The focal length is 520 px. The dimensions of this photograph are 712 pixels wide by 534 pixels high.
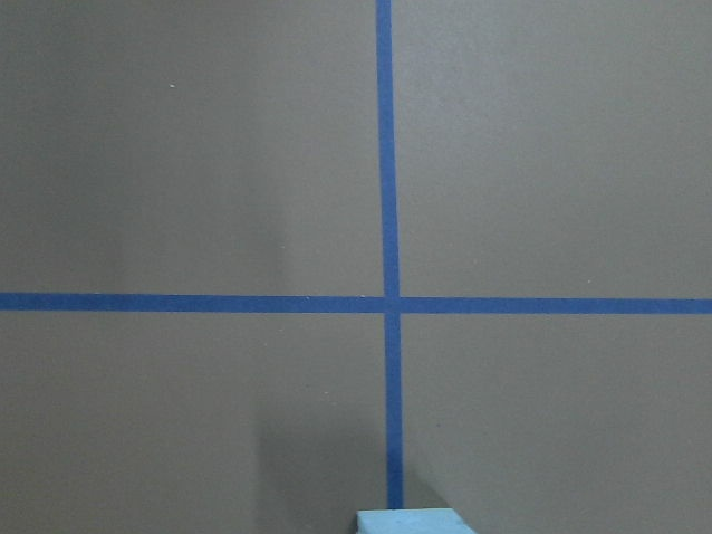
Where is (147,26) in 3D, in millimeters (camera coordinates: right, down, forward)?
(-125, -144, 311)

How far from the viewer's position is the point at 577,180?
33.8 centimetres

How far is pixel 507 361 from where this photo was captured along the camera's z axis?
0.32 m

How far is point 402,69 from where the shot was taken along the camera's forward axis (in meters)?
0.33

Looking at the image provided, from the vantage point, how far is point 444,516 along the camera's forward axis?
295 mm

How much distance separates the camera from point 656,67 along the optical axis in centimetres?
35.2

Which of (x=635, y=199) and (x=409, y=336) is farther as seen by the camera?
(x=635, y=199)

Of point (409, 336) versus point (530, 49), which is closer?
point (409, 336)

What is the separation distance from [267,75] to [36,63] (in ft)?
0.44

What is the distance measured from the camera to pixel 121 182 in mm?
301

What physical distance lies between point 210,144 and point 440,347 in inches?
7.29

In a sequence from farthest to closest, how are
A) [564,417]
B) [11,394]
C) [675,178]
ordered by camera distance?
[675,178], [564,417], [11,394]

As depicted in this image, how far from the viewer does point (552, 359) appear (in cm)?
32.6

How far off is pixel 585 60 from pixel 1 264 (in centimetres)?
38.1

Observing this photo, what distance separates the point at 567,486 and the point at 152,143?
32.7 cm

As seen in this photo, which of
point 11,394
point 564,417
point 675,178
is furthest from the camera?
point 675,178

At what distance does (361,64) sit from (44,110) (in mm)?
189

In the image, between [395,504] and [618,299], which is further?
[618,299]

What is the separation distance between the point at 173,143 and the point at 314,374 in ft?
0.53

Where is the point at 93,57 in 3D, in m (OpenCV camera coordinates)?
(-0.155, -0.123, 0.305)

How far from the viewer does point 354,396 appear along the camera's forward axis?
1.011 feet

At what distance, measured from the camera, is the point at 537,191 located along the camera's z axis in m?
0.33

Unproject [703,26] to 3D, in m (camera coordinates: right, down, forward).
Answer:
(0.243, -0.168, 0.360)
